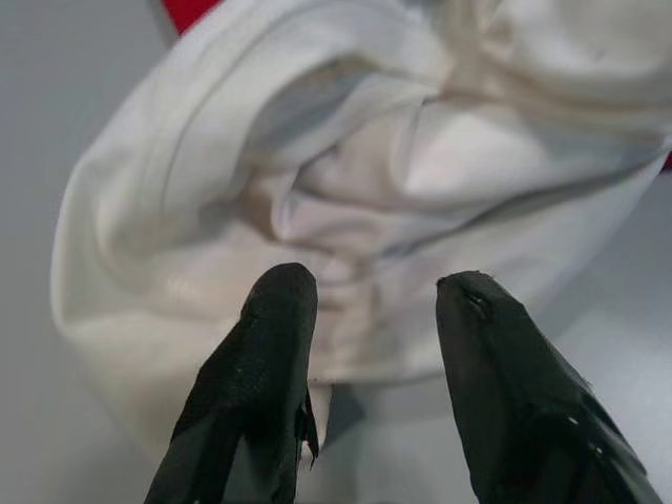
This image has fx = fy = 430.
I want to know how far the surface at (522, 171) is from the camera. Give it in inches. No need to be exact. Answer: 5 inches
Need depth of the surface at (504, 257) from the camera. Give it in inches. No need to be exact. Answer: 5 inches
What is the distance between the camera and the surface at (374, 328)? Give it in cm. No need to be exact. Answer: 13 centimetres
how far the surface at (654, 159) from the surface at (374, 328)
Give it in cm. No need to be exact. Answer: 9 centimetres
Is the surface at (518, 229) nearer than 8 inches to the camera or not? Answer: yes
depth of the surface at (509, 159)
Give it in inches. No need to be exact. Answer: 5 inches
